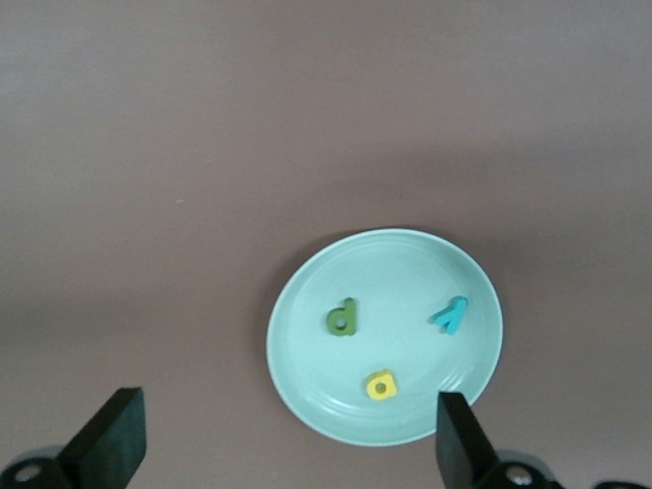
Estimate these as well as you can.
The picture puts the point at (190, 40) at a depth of 36.6 cm.
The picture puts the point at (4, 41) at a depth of 35.6 cm.
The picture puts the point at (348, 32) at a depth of 37.3 cm.
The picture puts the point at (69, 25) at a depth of 35.6 cm.
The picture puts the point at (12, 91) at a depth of 36.6 cm.
